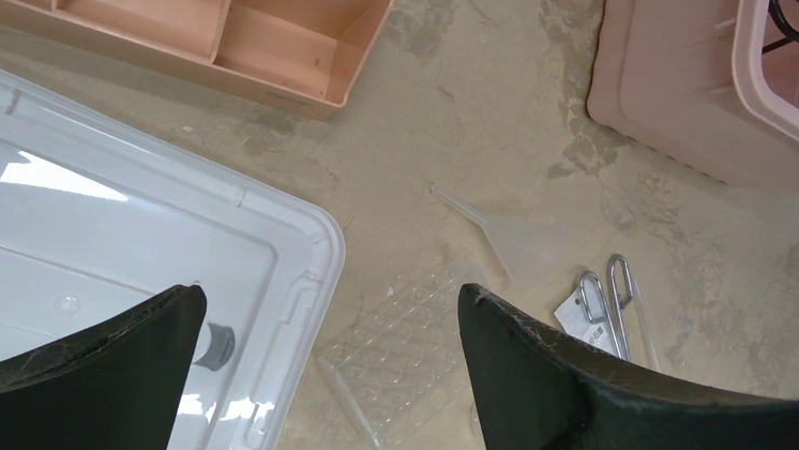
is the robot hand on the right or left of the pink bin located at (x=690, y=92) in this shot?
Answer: left
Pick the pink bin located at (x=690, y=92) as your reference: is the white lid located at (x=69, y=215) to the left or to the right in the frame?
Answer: left
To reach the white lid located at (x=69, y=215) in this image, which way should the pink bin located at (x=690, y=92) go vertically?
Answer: down
